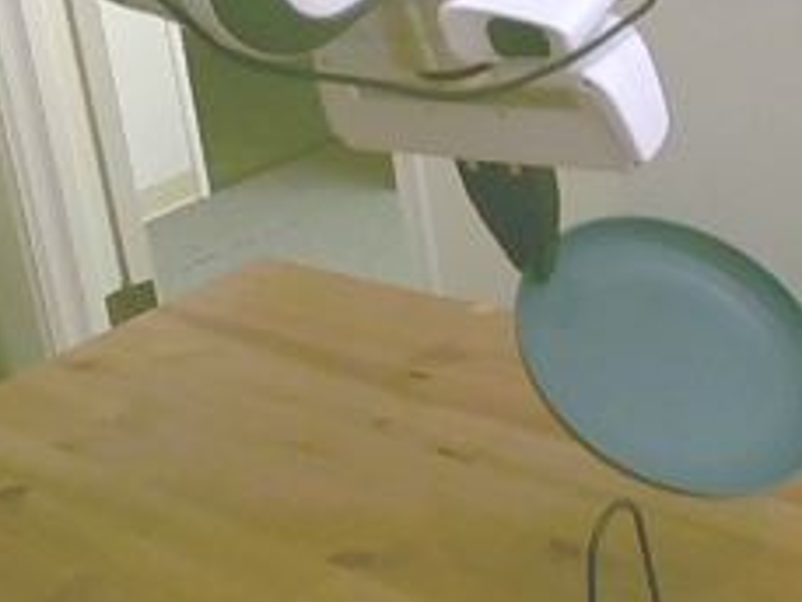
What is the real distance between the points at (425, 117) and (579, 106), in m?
0.100
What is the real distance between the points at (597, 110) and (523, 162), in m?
0.075
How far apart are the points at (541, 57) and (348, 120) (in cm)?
16.3
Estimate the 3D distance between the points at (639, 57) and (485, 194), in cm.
14.0
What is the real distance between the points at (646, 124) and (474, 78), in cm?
9.4
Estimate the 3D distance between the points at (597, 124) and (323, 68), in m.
0.166
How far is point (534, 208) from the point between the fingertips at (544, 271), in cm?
6.2
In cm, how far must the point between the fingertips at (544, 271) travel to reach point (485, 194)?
6.8
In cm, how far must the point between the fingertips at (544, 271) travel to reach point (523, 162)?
9.4
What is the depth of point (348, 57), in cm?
75.3
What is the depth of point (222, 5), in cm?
58.6
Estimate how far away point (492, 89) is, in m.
0.718
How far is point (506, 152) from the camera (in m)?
0.739
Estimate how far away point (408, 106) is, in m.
0.755
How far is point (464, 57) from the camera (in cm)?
67.9
